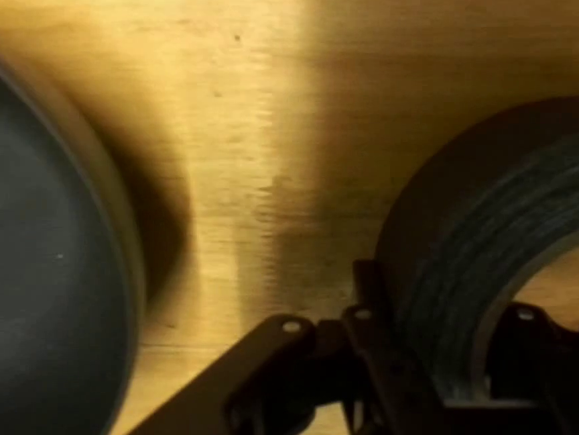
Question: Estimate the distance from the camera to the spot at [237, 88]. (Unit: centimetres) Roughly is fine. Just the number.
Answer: 17

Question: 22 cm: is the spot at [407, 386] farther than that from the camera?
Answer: no

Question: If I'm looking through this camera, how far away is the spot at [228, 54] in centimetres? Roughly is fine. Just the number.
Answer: 17

